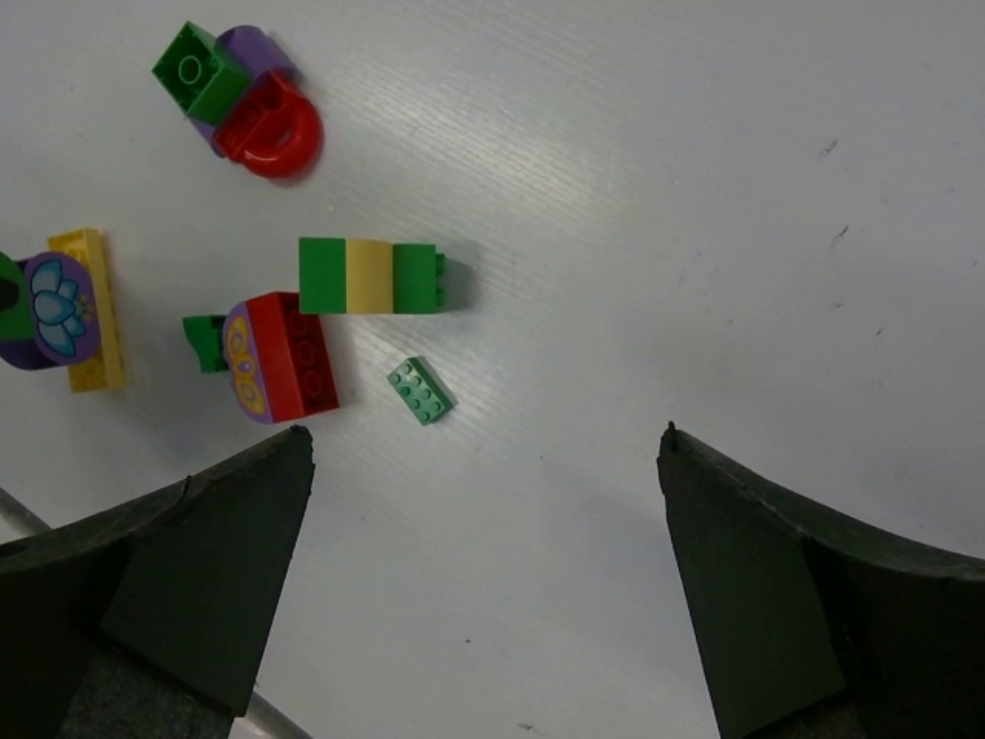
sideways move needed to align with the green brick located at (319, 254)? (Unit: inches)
Roughly 2.9 in left.
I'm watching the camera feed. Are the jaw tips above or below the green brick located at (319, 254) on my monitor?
In the picture, the jaw tips are below the green brick located at (319, 254).
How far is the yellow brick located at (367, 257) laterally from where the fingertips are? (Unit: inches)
It's 2.1 in left.
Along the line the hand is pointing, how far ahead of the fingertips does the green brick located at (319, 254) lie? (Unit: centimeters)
Roughly 11.4 cm ahead of the tips.
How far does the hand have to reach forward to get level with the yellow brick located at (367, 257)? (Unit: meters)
Estimated 0.117 m.
